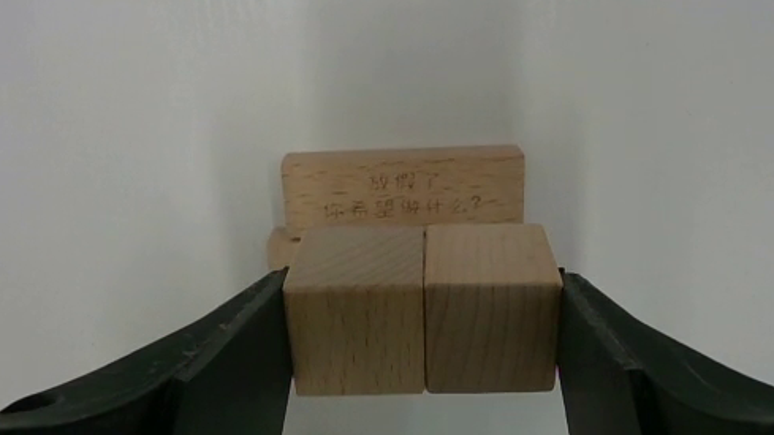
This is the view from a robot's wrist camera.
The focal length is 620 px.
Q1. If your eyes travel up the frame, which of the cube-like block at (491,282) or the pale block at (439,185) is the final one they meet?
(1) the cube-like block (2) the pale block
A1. (2)

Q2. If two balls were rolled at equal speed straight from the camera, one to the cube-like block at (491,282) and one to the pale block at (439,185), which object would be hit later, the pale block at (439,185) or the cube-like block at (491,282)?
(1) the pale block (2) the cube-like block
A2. (1)

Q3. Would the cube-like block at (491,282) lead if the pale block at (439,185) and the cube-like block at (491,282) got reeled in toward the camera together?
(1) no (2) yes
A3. (2)

